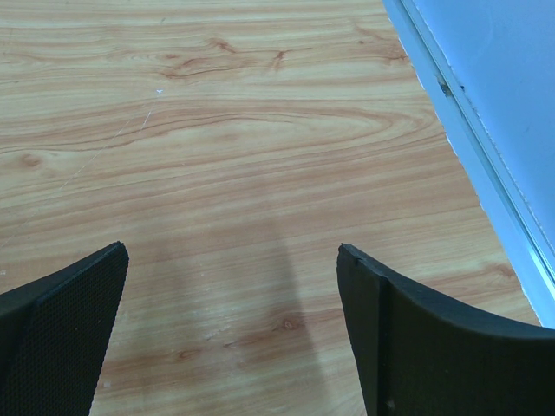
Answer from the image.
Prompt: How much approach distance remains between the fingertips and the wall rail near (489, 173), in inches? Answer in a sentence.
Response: To be level with the wall rail near (489, 173), the gripper must still advance 4.7in.

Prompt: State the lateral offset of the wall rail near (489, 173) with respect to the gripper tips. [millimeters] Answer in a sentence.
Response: Relative to the jaws, the side-to-side position of the wall rail near (489, 173) is 189mm to the right.

